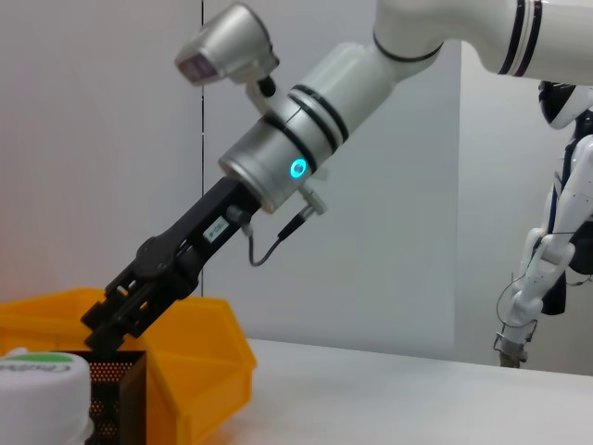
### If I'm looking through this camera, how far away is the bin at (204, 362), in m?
~0.560 metres.

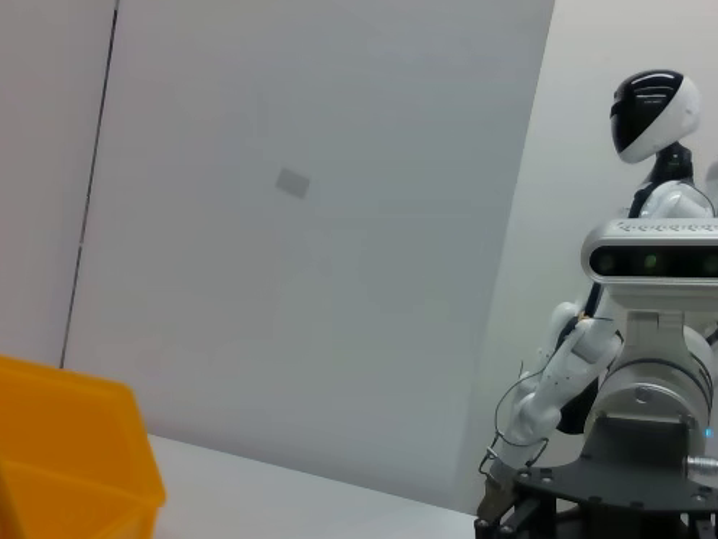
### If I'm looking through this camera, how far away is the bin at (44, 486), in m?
~0.508 metres.

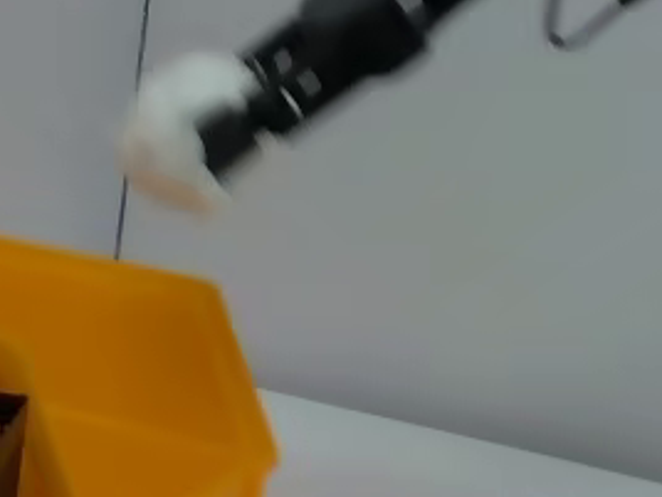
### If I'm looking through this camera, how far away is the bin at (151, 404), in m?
~0.575 metres.

